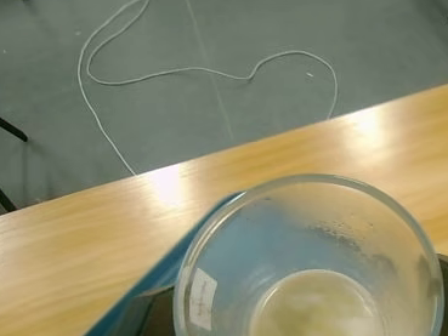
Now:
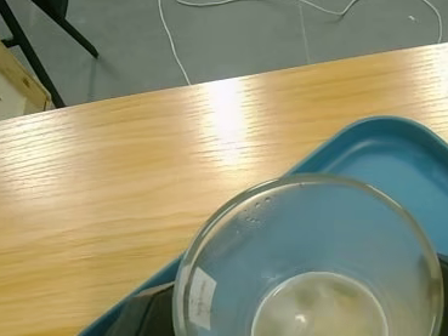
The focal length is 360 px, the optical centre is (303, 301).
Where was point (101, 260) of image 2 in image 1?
[57, 317]
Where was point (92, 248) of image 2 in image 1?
[50, 310]
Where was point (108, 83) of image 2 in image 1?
[41, 162]
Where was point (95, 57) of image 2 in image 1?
[25, 141]
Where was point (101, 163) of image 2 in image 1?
[48, 248]
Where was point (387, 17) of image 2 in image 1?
[289, 77]
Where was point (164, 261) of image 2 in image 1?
[105, 310]
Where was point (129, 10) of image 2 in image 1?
[52, 95]
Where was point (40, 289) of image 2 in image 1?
out of view
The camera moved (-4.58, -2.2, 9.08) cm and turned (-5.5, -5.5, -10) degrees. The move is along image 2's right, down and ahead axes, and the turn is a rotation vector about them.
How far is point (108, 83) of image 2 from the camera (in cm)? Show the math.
Same point in image 1: (41, 162)
Lens distortion: small
Without the rotation = (41, 162) rotated by (5.5, 5.5, 10) degrees = (110, 90)
Parallax in y = 90 - 83 = 7 px, too small to triangulate
Depth ≈ 125.6 cm
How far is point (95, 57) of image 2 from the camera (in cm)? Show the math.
Same point in image 1: (25, 141)
Lens distortion: small
Without the rotation = (25, 141) rotated by (5.5, 5.5, 10) degrees = (97, 66)
Parallax in y = 66 - 57 = 9 px, too small to triangulate
Depth ≈ 129.9 cm
